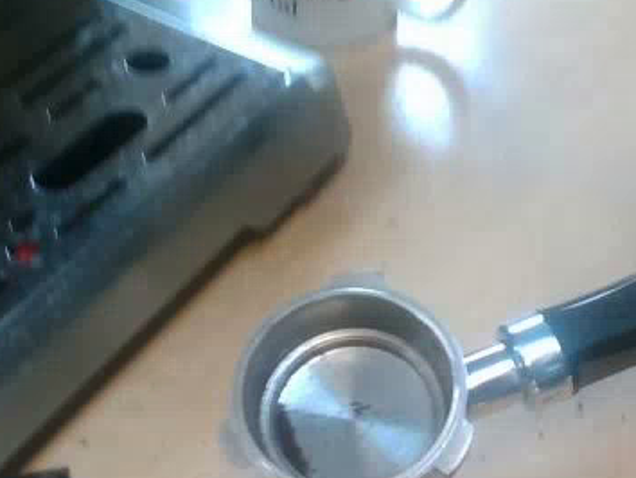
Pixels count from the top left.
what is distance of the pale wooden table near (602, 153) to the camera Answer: The distance from the camera to the pale wooden table near (602, 153) is 521 mm.
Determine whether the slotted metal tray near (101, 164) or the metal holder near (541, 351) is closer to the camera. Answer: Between the metal holder near (541, 351) and the slotted metal tray near (101, 164), the nearer to the camera turns out to be the metal holder.
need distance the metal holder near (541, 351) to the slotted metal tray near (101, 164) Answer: The segment joining the metal holder near (541, 351) and the slotted metal tray near (101, 164) has a length of 214 mm.
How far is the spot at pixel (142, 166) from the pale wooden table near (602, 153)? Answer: The Euclidean distance from the spot at pixel (142, 166) to the pale wooden table near (602, 153) measures 223 mm.
